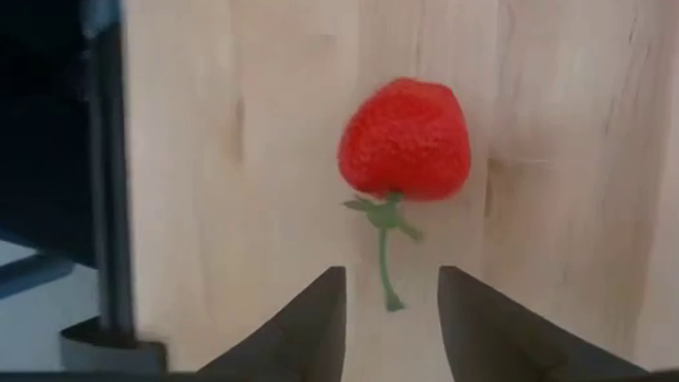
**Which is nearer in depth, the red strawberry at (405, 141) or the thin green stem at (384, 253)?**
the red strawberry

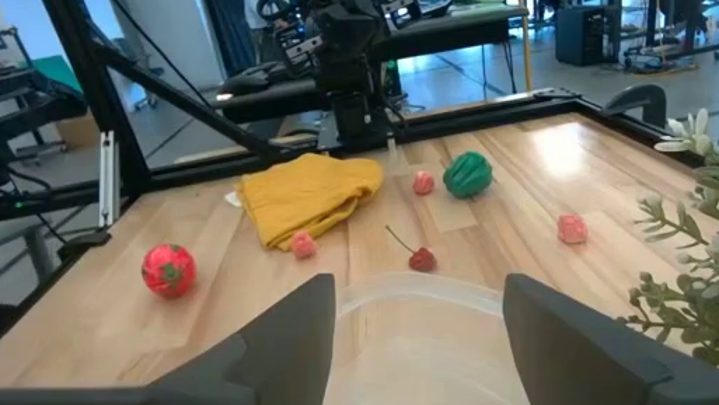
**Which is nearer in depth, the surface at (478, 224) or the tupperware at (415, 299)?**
the tupperware at (415, 299)

